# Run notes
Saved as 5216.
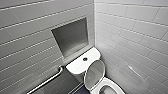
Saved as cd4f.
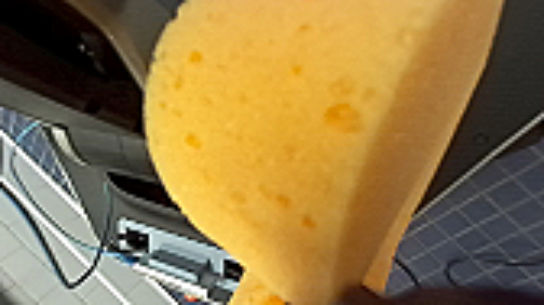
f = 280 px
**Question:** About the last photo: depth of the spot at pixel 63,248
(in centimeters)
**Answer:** Roughly 92.7 centimeters.

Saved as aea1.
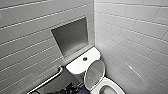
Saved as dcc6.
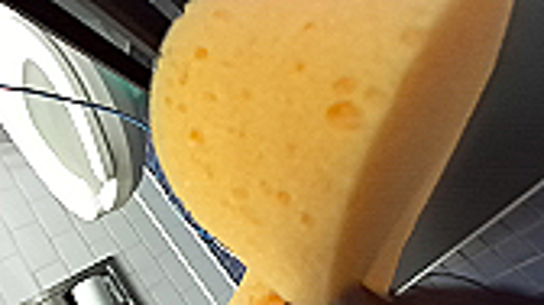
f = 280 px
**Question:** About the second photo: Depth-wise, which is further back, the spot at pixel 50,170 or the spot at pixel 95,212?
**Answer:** The spot at pixel 50,170 is the farther one.

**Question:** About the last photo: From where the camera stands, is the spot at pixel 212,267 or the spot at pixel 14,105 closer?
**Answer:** The nearer one is the spot at pixel 14,105.

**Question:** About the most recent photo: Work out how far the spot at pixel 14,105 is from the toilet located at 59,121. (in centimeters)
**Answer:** roughly 12.1 centimeters

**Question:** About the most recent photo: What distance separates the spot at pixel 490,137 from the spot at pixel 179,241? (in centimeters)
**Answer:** Approximately 110.5 centimeters.

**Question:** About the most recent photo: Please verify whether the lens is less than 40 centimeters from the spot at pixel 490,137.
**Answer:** Yes.

